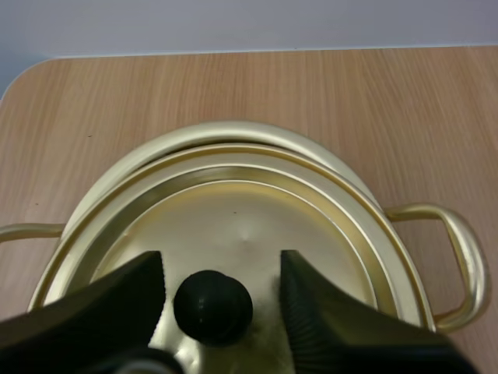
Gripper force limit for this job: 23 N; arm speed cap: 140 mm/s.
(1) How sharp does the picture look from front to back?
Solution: The gripper fingers up close are blurry, while the things behind them look clearer.
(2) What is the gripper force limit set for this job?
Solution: 23 N
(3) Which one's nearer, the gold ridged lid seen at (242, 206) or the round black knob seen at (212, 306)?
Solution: The nearer one is the round black knob.
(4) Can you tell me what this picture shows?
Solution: A gold-coloured pot with side handles and a lid sits on a wood-grain surface, with dark gripper fingers in the foreground.
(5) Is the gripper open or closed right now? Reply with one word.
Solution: Open
